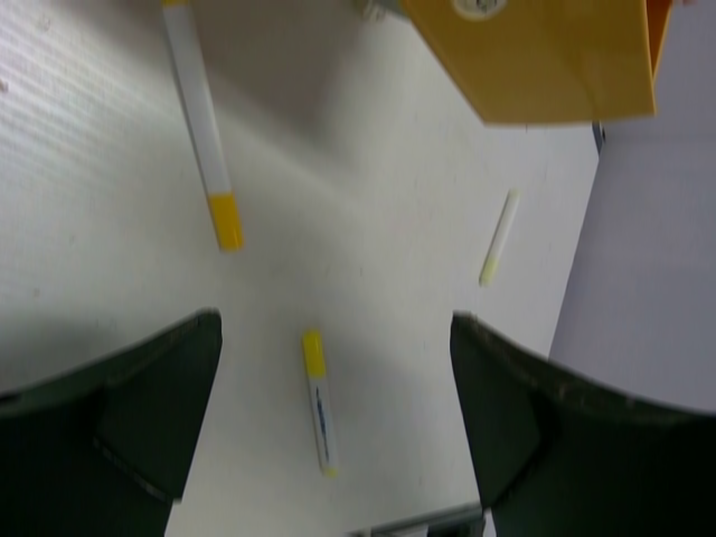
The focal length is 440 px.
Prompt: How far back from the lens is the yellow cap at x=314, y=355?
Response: Approx. 30.2 cm.

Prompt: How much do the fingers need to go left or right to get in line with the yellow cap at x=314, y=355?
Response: 1.9 cm to the left.

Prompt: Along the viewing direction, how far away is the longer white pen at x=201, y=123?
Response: Approx. 21.3 cm.

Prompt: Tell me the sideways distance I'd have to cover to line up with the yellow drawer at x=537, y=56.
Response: 7.9 cm to the right.

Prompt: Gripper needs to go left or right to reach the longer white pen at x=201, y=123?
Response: Left.

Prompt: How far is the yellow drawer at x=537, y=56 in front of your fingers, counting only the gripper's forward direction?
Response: Approx. 9.4 cm.

